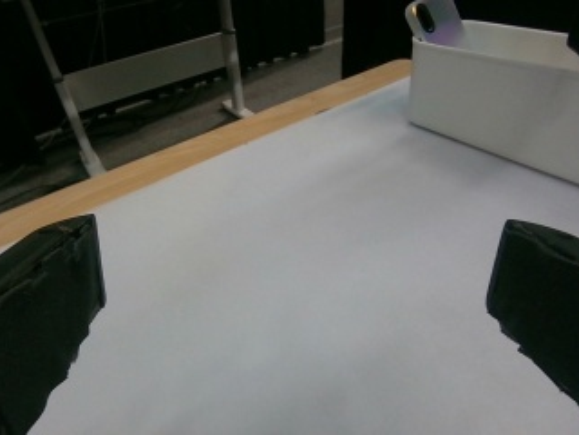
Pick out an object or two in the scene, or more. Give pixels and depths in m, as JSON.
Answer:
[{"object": "wall", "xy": [527, 109], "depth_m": 0.365}, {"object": "phone", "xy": [436, 20], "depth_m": 0.424}]

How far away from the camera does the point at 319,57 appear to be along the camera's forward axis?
2.61 meters

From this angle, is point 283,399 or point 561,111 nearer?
point 283,399

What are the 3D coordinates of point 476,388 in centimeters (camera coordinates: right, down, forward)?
(10.5, 9.7, 22.9)

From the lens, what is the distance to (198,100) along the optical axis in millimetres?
2170

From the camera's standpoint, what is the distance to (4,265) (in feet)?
0.21

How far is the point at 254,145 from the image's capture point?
1.491 feet

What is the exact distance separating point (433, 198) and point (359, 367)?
0.19m

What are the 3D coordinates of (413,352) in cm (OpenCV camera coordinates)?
(7.6, 8.3, 24.7)

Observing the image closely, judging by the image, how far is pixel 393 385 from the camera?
231 mm

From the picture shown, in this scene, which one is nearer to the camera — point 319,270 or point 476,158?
point 319,270

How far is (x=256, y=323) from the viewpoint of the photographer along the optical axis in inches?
10.48

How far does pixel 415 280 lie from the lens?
29.2cm

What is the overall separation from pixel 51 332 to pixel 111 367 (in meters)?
0.20

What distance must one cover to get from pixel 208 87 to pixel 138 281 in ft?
7.18

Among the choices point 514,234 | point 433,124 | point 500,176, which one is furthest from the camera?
point 433,124

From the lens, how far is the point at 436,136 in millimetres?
450

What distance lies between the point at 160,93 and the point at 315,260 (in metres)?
2.11
